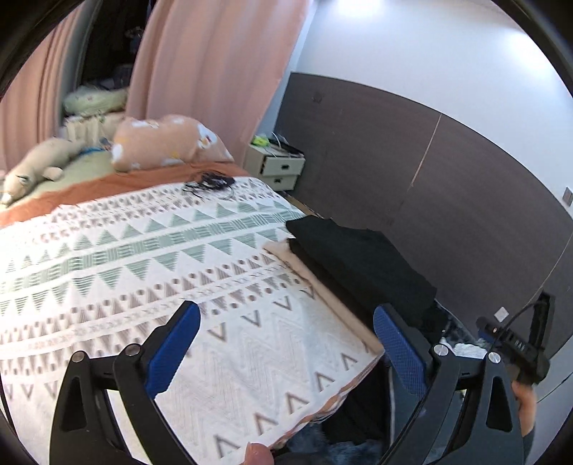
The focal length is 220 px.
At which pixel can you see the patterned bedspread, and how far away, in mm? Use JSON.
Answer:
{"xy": [143, 257], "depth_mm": 480}

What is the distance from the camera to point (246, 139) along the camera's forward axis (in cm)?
156.2

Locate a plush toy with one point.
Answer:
[32,172]

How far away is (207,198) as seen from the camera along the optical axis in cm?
75.4

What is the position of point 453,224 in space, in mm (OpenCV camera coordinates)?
(998, -110, 1021)

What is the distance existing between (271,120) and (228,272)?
1775mm

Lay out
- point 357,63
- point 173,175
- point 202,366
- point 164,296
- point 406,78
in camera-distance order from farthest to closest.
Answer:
1. point 357,63
2. point 406,78
3. point 173,175
4. point 164,296
5. point 202,366

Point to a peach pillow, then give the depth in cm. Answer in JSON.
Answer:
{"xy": [160, 141], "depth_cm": 83.1}

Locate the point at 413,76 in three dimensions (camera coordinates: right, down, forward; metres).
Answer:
(0.840, -1.090, 0.934)

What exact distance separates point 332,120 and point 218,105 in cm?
86.5

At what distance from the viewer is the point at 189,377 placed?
301 millimetres

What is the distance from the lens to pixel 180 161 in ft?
2.999

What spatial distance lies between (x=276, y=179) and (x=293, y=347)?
1.486m

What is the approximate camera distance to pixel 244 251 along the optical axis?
23.42 inches

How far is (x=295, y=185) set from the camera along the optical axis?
74.36 inches

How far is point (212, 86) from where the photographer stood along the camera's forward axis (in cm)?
119.7

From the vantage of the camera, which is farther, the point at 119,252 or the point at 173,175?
the point at 173,175

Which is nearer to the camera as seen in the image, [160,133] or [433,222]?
[160,133]

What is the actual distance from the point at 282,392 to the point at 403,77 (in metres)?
1.711

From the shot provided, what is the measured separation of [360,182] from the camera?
4.727ft
